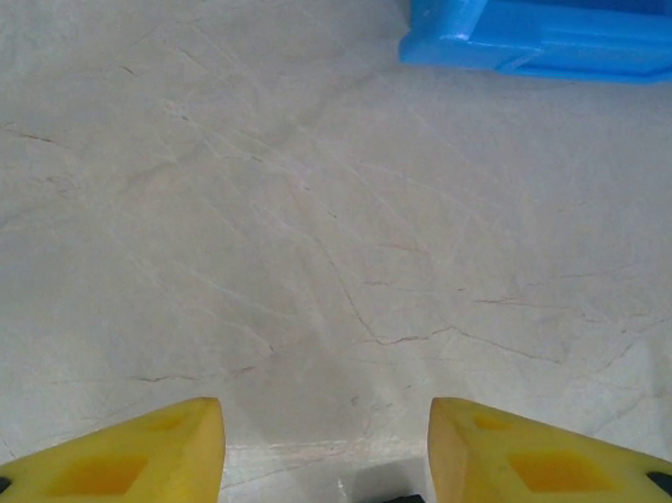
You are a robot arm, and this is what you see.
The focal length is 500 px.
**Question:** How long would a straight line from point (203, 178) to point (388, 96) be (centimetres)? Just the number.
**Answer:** 8.5

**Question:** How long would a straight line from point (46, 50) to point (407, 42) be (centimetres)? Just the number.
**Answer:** 13.5

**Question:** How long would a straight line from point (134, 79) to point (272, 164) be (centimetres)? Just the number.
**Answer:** 6.3

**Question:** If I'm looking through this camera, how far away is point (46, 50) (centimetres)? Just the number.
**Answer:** 18.2

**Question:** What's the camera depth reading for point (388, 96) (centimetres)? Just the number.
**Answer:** 21.3

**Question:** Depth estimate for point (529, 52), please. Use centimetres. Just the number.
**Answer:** 17.0

